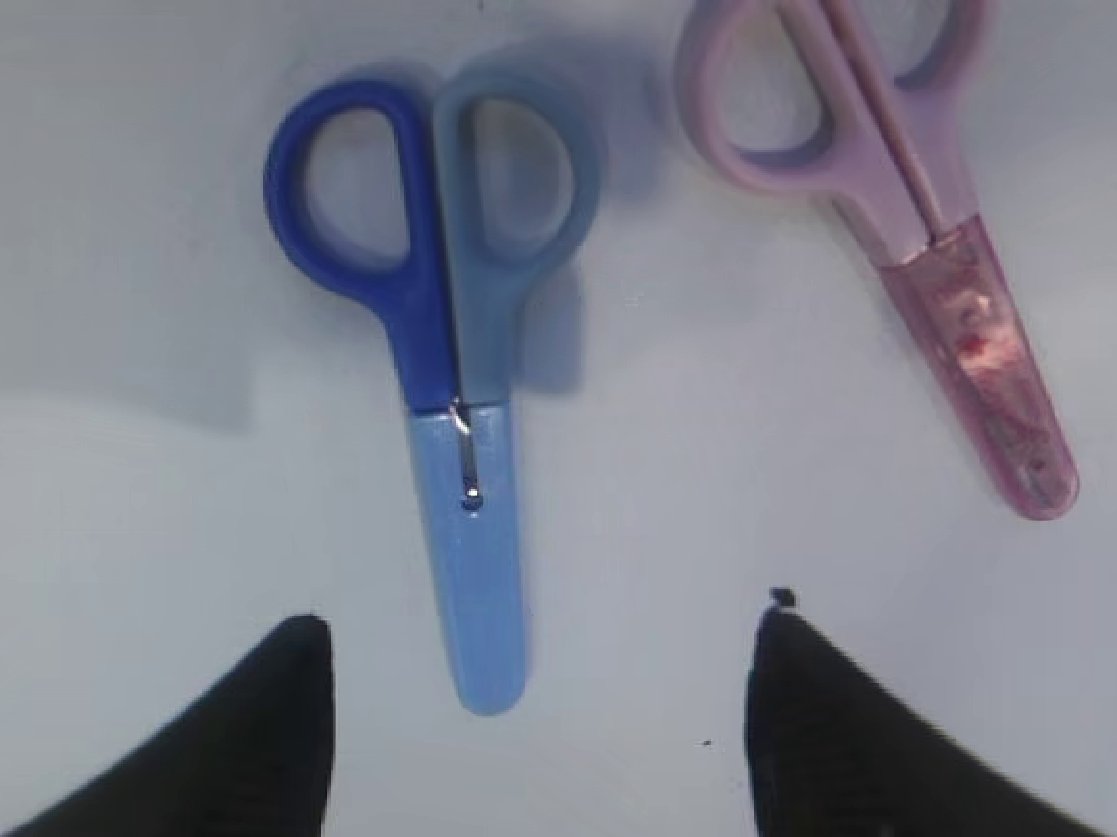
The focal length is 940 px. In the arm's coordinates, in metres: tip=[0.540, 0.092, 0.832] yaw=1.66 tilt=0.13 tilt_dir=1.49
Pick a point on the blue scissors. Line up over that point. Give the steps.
Blue scissors: at (445, 306)
Where the gripper would land: (499, 499)
Gap right in the image ≈ -0.010 m
Gap up in the image ≈ 0.036 m
Image right, in the arm's axes = (cos(yaw), sin(yaw)) = (cos(1.66), sin(1.66)) = (-0.089, 0.996)
Image up, in the arm's axes = (-sin(yaw), cos(yaw)) = (-0.996, -0.089)
Move = gap right × image right + gap up × image up = -0.010 × (-0.089, 0.996) + 0.036 × (-0.996, -0.089) = (-0.035, -0.013) m
Goal = tip + move = (0.540, 0.092) + (-0.035, -0.013) = (0.505, 0.079) m
Distance to move = √((-0.035)² + (-0.013)²) = 0.037 m
Lined up to begin with (within 0.02 m)? 0.037 ≥ 0.02, so no
